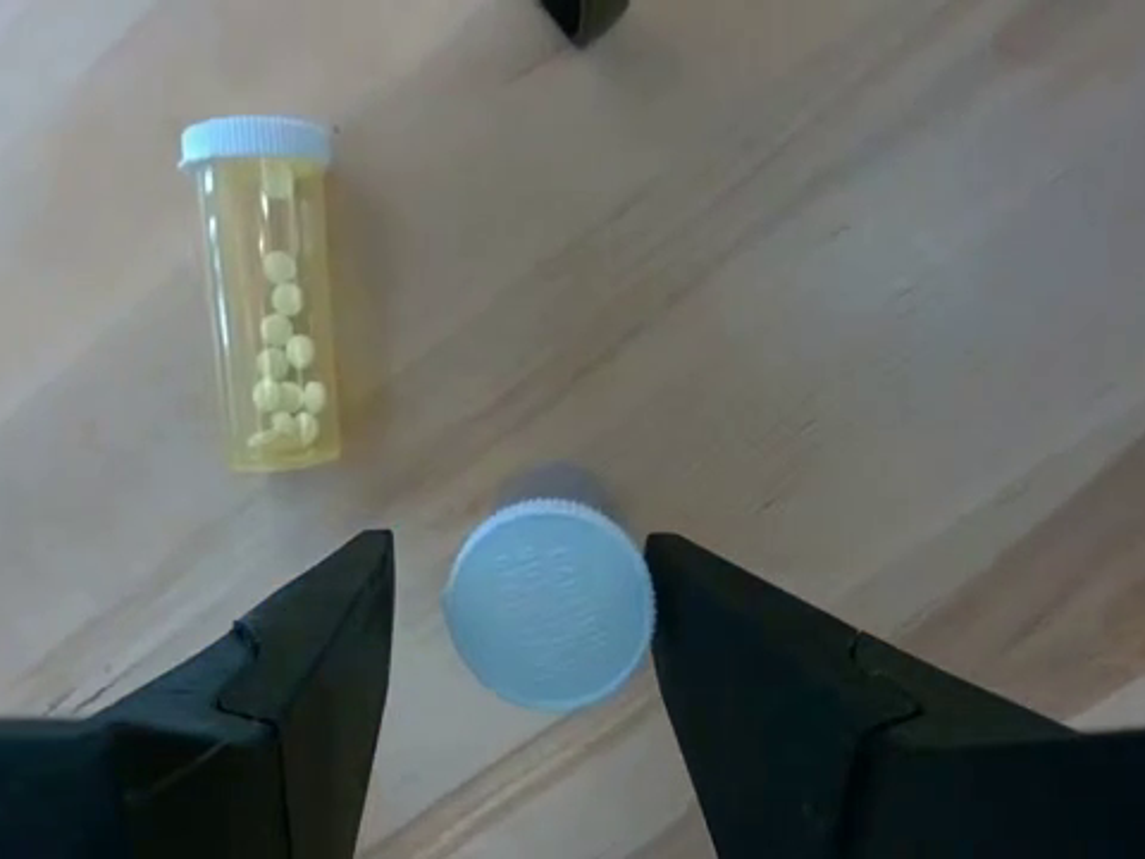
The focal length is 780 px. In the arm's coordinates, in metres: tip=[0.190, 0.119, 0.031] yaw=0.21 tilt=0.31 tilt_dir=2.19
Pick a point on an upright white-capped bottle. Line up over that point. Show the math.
Upright white-capped bottle: pixel (552, 604)
Where the gripper would land: (534, 570)
Gap right in the picture ≈ 0.003 m
Gap up in the picture ≈ -0.002 m
Picture right, in the arm's axes = (cos(yaw), sin(yaw)) = (cos(0.21), sin(0.21)) = (0.978, 0.208)
Picture up, in the arm's axes = (-sin(yaw), cos(yaw)) = (-0.208, 0.978)
Move = gap right × picture right + gap up × picture up = 0.003 × (0.978, 0.208) + (-0.002) × (-0.208, 0.978) = (0.003, -0.001) m
New position = tip + move = (0.190, 0.119) + (0.003, -0.001) = (0.193, 0.118) m
Length of the move = √(0.003² + (-0.001)²) = 0.003 m
Lined up already (within 0.02 m)? 0.003 < 0.02, so yes
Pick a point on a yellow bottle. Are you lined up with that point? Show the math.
Yellow bottle: pixel (270, 297)
Where the gripper would land: (534, 570)
Gap right in the picture ≈ -0.055 m
Gap up in the picture ≈ 0.044 m
Picture right, in the arm's axes = (cos(yaw), sin(yaw)) = (cos(0.21), sin(0.21)) = (0.978, 0.208)
Picture up, in the arm's axes = (-sin(yaw), cos(yaw)) = (-0.208, 0.978)
Move = gap right × picture right + gap up × picture up = -0.055 × (0.978, 0.208) + 0.044 × (-0.208, 0.978) = (-0.063, 0.032) m
New position = tip + move = (0.190, 0.119) + (-0.063, 0.032) = (0.127, 0.151) m
Length of the move = √((-0.063)² + 0.032²) = 0.071 m
Lined up (within 0.02 m)? 0.071 ≥ 0.02, so no
